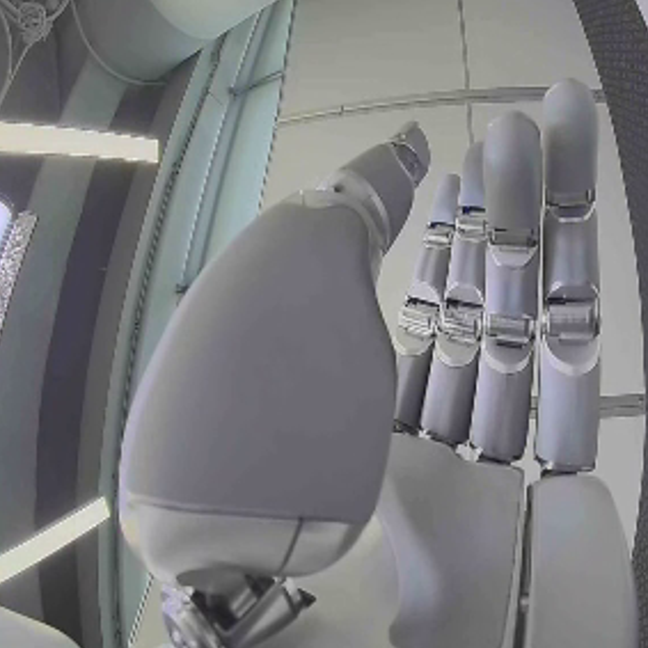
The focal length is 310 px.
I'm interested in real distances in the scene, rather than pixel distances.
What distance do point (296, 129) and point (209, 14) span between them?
2.387 ft

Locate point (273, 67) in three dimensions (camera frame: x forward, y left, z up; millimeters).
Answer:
(1817, 382, 1381)

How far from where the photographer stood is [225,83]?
76.93 inches

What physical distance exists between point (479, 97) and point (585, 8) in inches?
33.52

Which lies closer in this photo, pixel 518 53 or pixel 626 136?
pixel 626 136

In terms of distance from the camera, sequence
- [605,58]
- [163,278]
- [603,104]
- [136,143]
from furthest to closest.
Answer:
[163,278] > [136,143] > [603,104] > [605,58]

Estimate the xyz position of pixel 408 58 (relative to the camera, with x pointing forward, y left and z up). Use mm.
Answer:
(1095, -352, 907)

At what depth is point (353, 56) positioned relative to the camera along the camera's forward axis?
49.05 inches

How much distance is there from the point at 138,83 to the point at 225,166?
0.820m

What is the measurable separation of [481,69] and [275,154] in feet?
3.223

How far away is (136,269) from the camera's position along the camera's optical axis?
1.519 m

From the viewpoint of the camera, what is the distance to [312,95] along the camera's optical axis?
1352 mm

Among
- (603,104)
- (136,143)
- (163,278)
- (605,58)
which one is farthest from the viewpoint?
(163,278)

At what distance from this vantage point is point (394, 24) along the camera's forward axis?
44.82 inches

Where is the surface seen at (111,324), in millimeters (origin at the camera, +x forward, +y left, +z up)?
(1480, 1137, -42)

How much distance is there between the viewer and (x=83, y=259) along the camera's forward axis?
146.4 centimetres

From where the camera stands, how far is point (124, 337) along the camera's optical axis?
1489 millimetres

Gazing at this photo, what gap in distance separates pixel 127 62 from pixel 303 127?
128.7 centimetres

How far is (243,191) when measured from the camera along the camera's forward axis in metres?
1.798

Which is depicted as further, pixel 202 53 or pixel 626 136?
pixel 202 53

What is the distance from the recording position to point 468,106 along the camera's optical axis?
0.962 metres

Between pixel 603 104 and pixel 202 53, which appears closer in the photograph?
pixel 603 104

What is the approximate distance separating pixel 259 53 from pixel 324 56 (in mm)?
884
